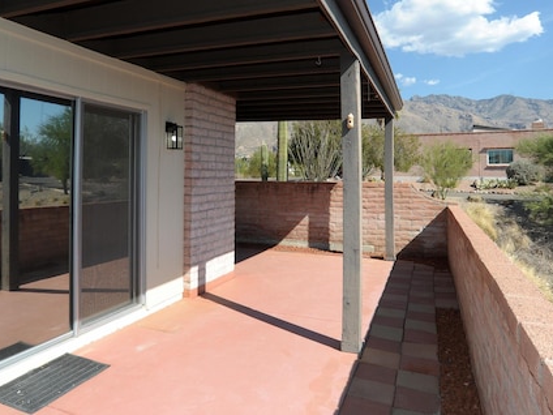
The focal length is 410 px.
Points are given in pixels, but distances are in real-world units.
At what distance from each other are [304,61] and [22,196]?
3.19 meters

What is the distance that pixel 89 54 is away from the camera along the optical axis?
380 centimetres

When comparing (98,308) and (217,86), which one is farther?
(217,86)

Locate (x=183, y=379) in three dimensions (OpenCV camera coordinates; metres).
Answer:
(-0.76, 1.38, 3.27)

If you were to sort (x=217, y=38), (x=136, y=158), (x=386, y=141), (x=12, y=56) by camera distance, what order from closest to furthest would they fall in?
(x=12, y=56)
(x=217, y=38)
(x=136, y=158)
(x=386, y=141)

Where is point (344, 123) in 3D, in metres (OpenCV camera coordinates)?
(0.64, -0.80, 3.96)

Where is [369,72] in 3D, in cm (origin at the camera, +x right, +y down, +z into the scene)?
(103, -151, 469)

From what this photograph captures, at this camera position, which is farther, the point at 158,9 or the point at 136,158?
the point at 136,158

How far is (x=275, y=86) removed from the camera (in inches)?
216

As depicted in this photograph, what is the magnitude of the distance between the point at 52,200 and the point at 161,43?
1.77 m

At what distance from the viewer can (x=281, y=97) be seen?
642 centimetres

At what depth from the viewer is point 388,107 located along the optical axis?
6.64m

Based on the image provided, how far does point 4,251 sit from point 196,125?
2933 mm

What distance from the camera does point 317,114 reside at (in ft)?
27.4

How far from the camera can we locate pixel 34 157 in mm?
3346

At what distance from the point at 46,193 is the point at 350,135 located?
281cm

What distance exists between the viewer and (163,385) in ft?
10.4

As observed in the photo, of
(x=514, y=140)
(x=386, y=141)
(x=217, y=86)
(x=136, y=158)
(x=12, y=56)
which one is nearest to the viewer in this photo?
(x=12, y=56)

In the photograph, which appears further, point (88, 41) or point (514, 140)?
point (514, 140)

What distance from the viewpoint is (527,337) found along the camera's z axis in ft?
5.82

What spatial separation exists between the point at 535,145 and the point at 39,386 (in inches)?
792

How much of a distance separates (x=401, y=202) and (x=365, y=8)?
5629mm

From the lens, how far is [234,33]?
3612mm
